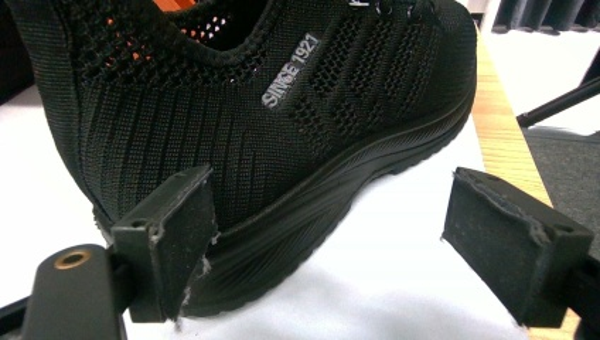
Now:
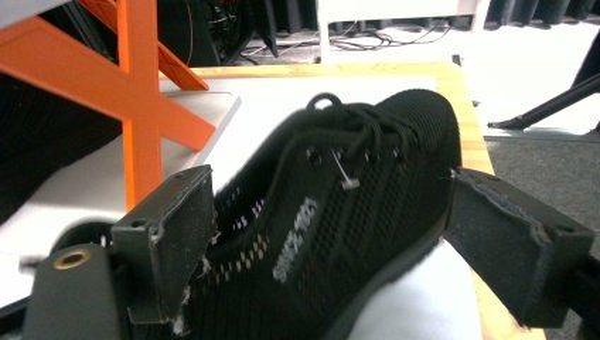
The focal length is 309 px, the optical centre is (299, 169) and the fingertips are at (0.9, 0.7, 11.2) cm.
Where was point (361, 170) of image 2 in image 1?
[370, 19]
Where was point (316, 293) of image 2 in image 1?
[311, 128]
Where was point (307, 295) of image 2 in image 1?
[301, 127]
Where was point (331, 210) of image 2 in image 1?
[334, 51]
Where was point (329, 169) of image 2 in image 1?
[334, 8]
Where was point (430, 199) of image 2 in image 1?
[445, 77]
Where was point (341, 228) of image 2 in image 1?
[344, 72]
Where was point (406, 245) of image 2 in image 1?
[415, 118]
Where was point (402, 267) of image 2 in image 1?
[408, 154]
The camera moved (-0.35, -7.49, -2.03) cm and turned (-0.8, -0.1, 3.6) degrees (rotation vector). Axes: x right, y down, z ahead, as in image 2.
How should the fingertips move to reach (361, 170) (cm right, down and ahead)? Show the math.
Match in image 1: (370, 19)
Lens distortion: small
With the camera's turn undone = (370, 19) rotated by (0.8, 0.1, -3.6) degrees = (361, 9)
Disparity in y = 9 - 170 = -161 px
Pixels from centre = 9 - 169 = -160 px
Depth = (focal length × move down - pixels from centre × move ahead) / disparity = (309 × (-7.49) - (-160) × (-2.03)) / (-161) = (-2314.41 - 324.8) / (-161) = -2639.21 / (-161) = 16.4 cm
Right of the camera = (x - centre x) × depth / focal length = (361 - 299) × 16.4 / 309 = 3.3 cm
Down from the camera = (y - centre y) × depth / focal length = (170 - 169) × 16.4 / 309 = 0.1 cm
Offset = (right, down, depth) - fingertips = (3.3, 0.1, 16.4) - (0.9, 0.7, 11.2) = (2.4, -0.6, 5.2) cm
Between the fingers? no
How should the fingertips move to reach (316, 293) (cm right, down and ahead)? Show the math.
Match in image 1: (311, 128)
Lens distortion: small
With the camera's turn undone = (311, 128) rotated by (0.8, 0.1, -3.6) degrees = (309, 123)
Disparity in y = 123 - 293 = -170 px
Pixels from centre = 123 - 169 = -46 px
Depth = (focal length × move down - pixels from centre × move ahead) / disparity = (309 × (-7.49) - (-46) × (-2.03)) / (-170) = (-2314.41 - 93.38) / (-170) = -2407.79 / (-170) = 14.2 cm
Right of the camera = (x - centre x) × depth / focal length = (316 - 299) × 14.2 / 309 = 0.8 cm
Down from the camera = (y - centre y) × depth / focal length = (293 - 169) × 14.2 / 309 = 5.7 cm
Offset = (right, down, depth) - fingertips = (0.8, 5.7, 14.2) - (0.9, 0.7, 11.2) = (-0.1, 5.0, 3.0) cm
Between the fingers? no
